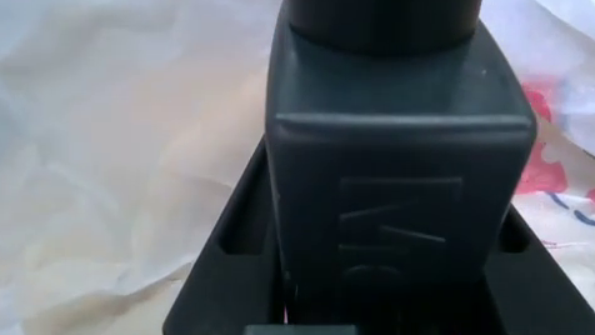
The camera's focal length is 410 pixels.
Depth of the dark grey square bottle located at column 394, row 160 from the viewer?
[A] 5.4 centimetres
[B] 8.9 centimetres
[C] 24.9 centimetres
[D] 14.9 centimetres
[A] 5.4 centimetres
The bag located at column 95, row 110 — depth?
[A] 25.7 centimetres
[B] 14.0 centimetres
[B] 14.0 centimetres
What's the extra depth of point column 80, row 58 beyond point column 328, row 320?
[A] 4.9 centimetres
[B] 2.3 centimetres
[A] 4.9 centimetres
